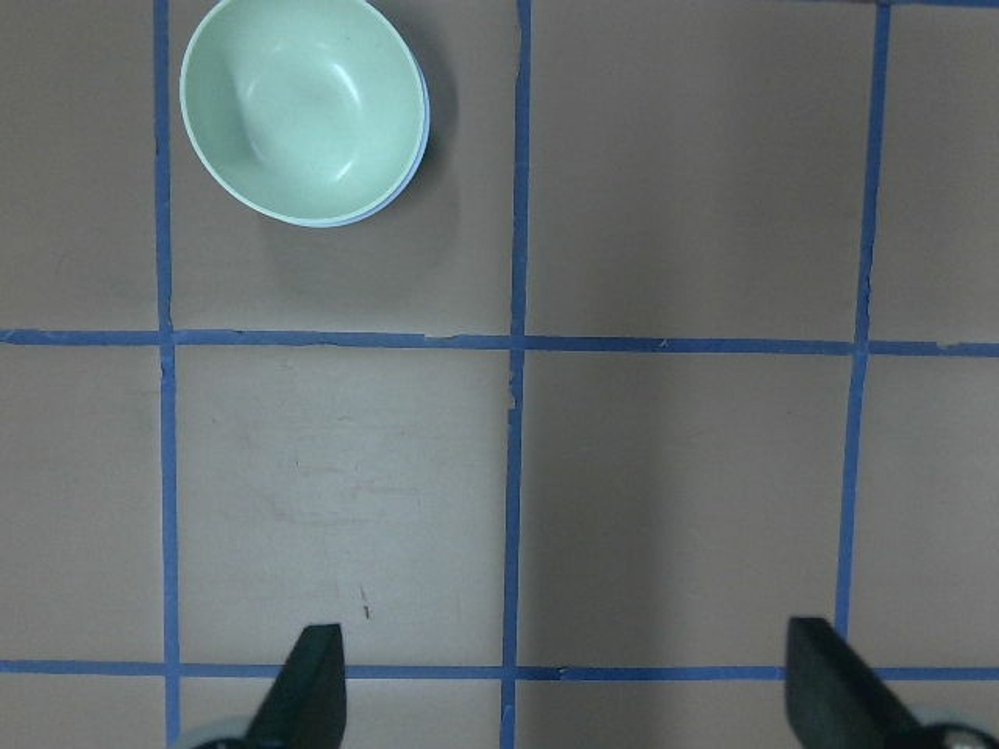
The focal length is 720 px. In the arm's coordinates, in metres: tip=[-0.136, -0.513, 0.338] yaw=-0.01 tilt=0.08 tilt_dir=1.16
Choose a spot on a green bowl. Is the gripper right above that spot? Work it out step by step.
Green bowl: pixel (302, 106)
Where the gripper would land: (511, 437)
Error right in the picture ≈ -0.134 m
Error up in the picture ≈ 0.226 m
Picture right, in the arm's axes = (cos(yaw), sin(yaw)) = (cos(-0.01), sin(-0.01)) = (1.000, -0.010)
Picture up, in the arm's axes = (-sin(yaw), cos(yaw)) = (0.010, 1.000)
Move = error right × picture right + error up × picture up = -0.134 × (1.000, -0.010) + 0.226 × (0.010, 1.000) = (-0.132, 0.227) m
New position = tip + move = (-0.136, -0.513) + (-0.132, 0.227) = (-0.268, -0.286) m
Distance to move = √((-0.132)² + 0.227²) = 0.263 m
Lined up (within 0.02 m)? 0.263 ≥ 0.02, so no
